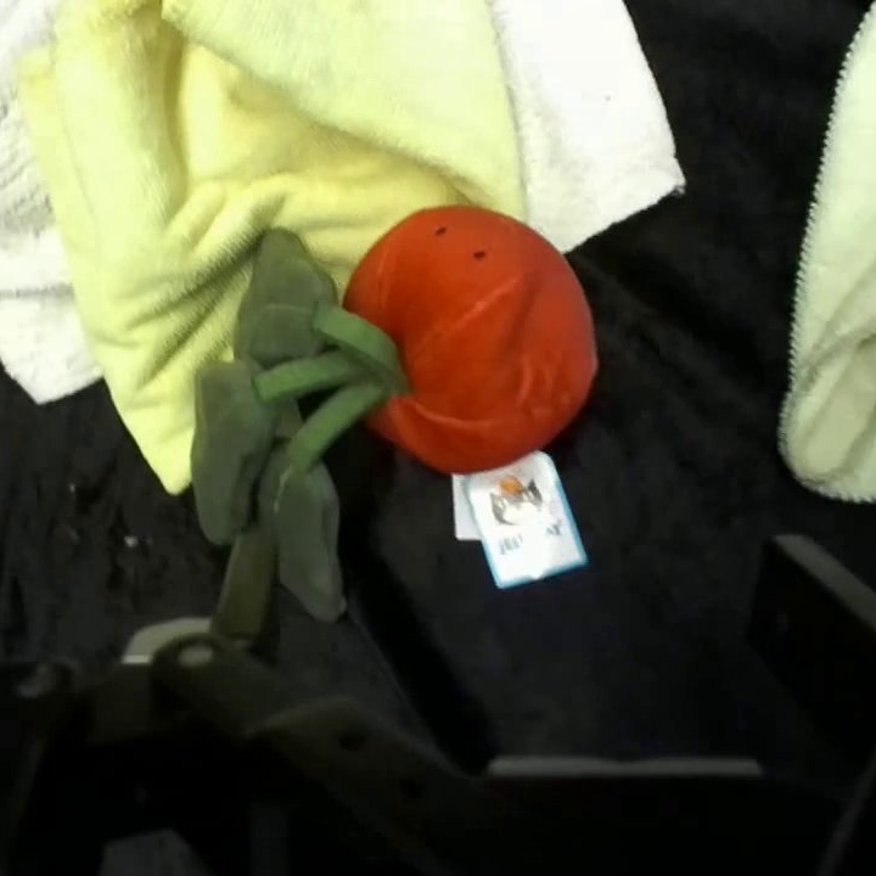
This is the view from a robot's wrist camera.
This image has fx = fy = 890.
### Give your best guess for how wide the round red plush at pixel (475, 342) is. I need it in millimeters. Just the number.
57

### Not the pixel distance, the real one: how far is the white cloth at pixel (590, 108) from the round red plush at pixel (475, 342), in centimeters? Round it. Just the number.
10

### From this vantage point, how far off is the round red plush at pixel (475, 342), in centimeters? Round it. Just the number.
25

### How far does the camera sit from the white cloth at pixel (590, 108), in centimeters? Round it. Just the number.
29

